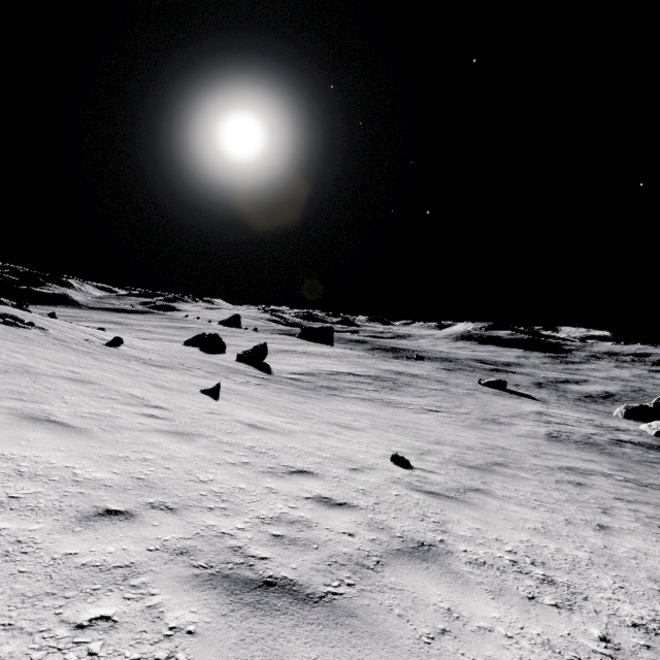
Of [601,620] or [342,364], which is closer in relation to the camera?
[601,620]

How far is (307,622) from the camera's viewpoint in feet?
6.48

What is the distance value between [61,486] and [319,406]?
1270 centimetres

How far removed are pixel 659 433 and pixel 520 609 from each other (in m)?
32.5

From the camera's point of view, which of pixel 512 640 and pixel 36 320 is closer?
pixel 512 640

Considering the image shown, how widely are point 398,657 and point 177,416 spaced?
6.18 metres

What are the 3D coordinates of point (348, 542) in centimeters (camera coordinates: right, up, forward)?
(17, -203, 314)

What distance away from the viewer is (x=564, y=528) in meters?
5.45

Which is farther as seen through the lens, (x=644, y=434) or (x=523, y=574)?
(x=644, y=434)

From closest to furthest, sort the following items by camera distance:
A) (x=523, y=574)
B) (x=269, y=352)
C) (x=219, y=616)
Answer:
(x=219, y=616) → (x=523, y=574) → (x=269, y=352)

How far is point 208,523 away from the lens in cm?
284

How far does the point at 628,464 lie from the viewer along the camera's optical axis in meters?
14.3

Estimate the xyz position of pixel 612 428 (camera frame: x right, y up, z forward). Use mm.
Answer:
(21220, -7410, 24828)

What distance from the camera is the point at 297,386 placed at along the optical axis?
21.0m

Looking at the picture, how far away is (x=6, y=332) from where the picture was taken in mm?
12117

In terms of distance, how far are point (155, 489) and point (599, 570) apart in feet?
17.1

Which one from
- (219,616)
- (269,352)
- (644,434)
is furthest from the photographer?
(269,352)

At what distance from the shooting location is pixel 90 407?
5.82m

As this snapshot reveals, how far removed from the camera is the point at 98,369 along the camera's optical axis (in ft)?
32.7

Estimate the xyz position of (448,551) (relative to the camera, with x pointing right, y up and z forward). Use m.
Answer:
(1.25, -2.34, 3.50)

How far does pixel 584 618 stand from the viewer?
2.83 m

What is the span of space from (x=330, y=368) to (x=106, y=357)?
23.8m

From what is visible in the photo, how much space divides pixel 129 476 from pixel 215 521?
1.13 metres
